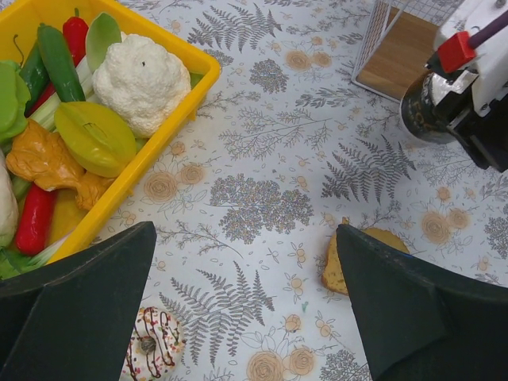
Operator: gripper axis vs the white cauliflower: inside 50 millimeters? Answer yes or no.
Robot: No
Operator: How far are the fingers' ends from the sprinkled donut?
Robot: 213 millimeters
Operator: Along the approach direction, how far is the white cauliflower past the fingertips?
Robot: 215 millimeters
